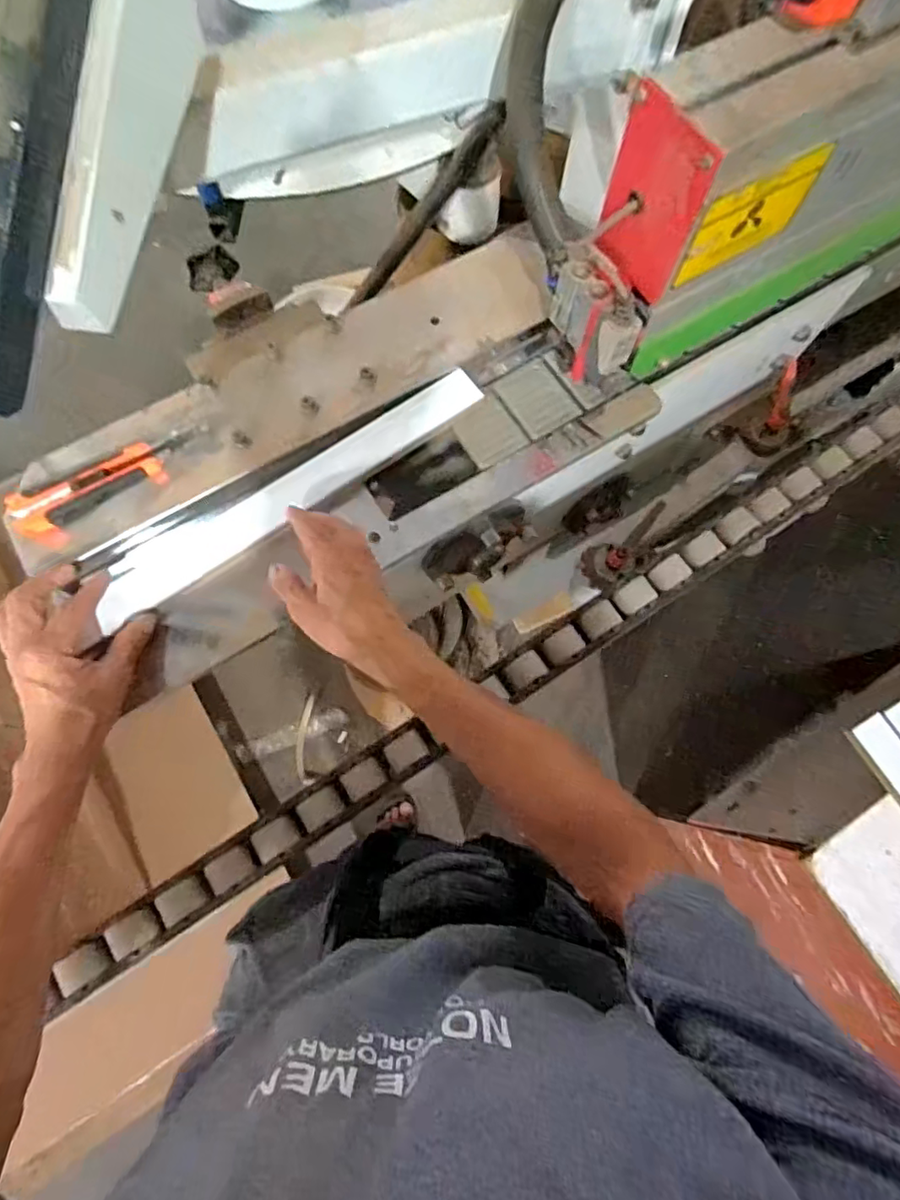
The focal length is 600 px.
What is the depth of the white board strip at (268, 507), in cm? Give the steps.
Opposite edges: (100, 600), (479, 389)
True size ~ 40.0 cm
Size in pixels = sqrt((479 - 100)**2 + (600 - 389)**2) = 434 px
Distance from the camera = focal length * true size / size in pixels = 600 * 40.0 / 434 = 55.3 cm
